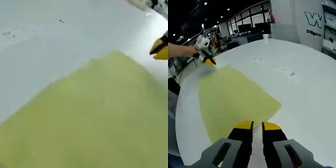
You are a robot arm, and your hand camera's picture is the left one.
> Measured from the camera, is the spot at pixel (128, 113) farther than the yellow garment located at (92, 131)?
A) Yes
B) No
A) Yes
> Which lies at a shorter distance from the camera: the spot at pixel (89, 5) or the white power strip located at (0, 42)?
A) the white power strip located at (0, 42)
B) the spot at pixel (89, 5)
A) the white power strip located at (0, 42)
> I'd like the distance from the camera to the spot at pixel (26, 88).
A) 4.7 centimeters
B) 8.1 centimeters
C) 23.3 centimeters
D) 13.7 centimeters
C) 23.3 centimeters
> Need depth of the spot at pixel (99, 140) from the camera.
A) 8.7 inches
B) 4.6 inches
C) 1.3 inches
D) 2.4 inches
A) 8.7 inches
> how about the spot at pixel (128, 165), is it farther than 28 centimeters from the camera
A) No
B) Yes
A) No
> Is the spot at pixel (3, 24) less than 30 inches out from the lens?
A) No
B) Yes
B) Yes
